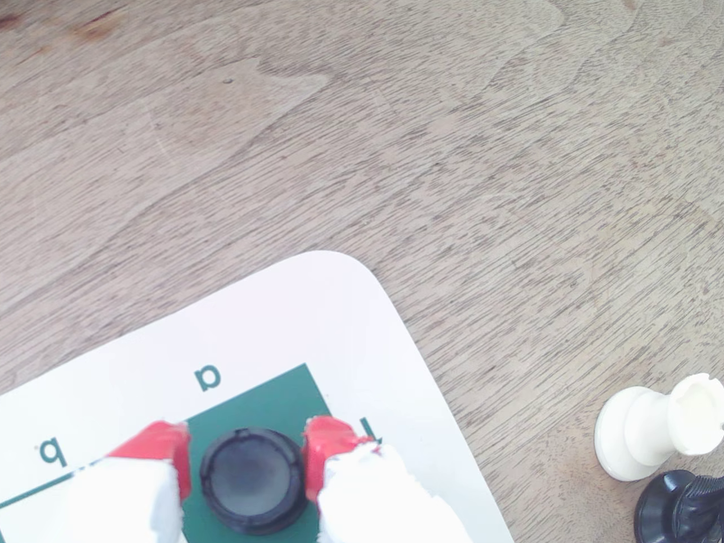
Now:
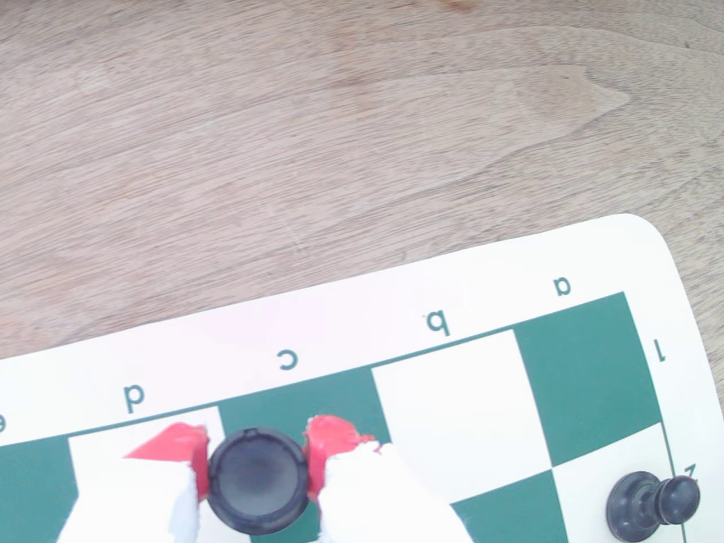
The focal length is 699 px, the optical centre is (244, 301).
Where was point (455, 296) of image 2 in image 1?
[70, 415]
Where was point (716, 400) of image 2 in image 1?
[490, 477]
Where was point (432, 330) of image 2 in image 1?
[47, 462]
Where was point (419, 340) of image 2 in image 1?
[35, 475]
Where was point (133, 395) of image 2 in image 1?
out of view
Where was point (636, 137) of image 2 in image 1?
[335, 133]
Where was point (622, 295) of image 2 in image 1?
[303, 369]
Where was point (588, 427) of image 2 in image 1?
out of view
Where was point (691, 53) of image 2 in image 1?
out of view
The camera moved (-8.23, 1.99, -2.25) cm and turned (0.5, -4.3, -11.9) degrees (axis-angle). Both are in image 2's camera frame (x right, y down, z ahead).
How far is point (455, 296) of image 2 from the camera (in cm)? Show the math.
In image 1: (70, 415)
Lens distortion: too large to triangulate
Estimated depth ~ 16.5 cm
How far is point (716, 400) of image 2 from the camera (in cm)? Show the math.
In image 1: (490, 477)
Lens distortion: too large to triangulate
Estimated depth ~ 14.8 cm
